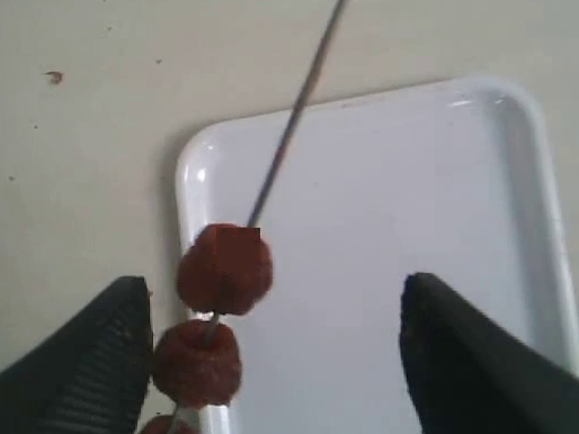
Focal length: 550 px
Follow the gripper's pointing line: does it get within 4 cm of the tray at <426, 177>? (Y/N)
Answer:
N
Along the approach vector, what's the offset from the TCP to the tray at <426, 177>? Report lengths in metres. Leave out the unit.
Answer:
0.172
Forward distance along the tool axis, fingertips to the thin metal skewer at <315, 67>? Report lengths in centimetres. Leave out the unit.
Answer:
20.9
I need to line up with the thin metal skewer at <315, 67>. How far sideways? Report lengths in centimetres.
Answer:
2.6 to the right
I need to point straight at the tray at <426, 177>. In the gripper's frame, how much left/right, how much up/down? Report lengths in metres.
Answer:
0.083 to the right / 0.038 down
